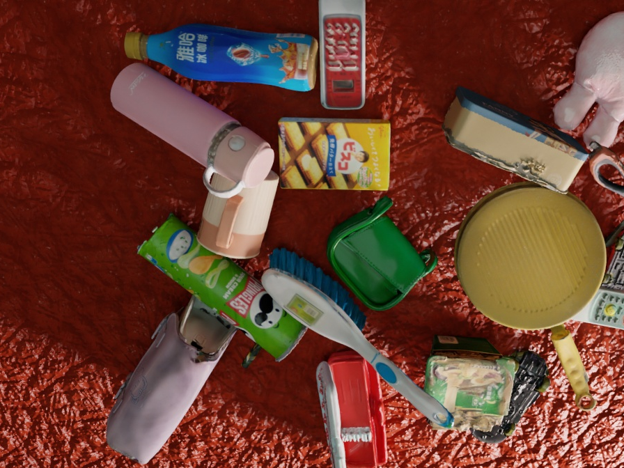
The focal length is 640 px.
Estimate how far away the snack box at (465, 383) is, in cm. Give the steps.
Endpoints: (463, 336), (463, 430)
Real span ≈ 13.2 cm
Span in pixels = 430 − 336 = 94 px
Distance = focal length × real span ÷ span in pixels = 640 × 13.2 ÷ 94 = 89.9 cm
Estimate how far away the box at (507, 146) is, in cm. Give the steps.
Endpoints: (446, 112), (578, 171)
Real span ≈ 17.5 cm
Span in pixels = √((578 − 446)² + (171 − 112)²) = 145 px
Distance = focal length × real span ÷ span in pixels = 640 × 17.5 ÷ 145 = 77.2 cm
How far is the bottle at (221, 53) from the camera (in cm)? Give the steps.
Endpoints: (124, 44), (317, 64)
Real span ≈ 22.6 cm
Span in pixels = √((317 − 124)² + (64 − 44)²) = 194 px
Distance = focal length × real span ÷ span in pixels = 640 × 22.6 ÷ 194 = 74.6 cm
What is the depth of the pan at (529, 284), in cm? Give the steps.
Endpoints: (454, 264), (595, 401)
Real span ≈ 26.8 cm
Span in pixels = √((595 − 454)² + (401 − 264)²) = 197 px
Distance = focal length × real span ÷ span in pixels = 640 × 26.8 ÷ 197 = 87.1 cm
